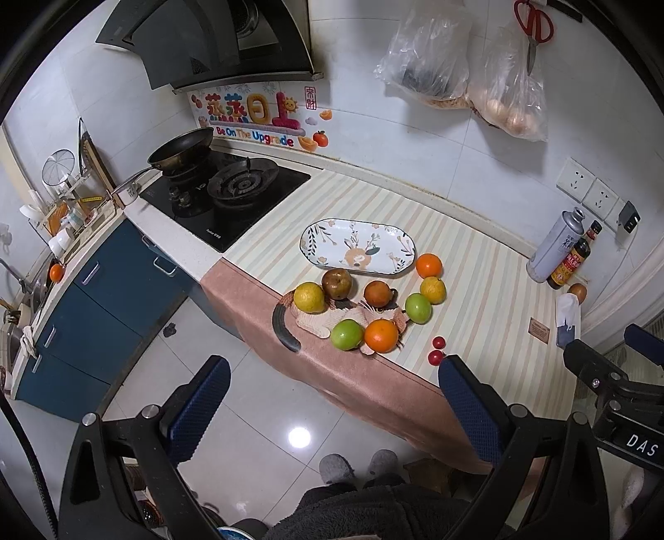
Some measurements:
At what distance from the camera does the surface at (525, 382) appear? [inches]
The camera is 16.4 inches from the surface at (525, 382).
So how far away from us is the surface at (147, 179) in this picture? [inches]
About 36.6 inches.
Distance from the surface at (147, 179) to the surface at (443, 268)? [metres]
1.324 metres or so.
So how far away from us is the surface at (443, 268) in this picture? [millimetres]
Its depth is about 590 millimetres.
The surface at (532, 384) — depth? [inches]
Close to 16.2 inches.
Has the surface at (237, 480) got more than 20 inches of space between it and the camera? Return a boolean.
True
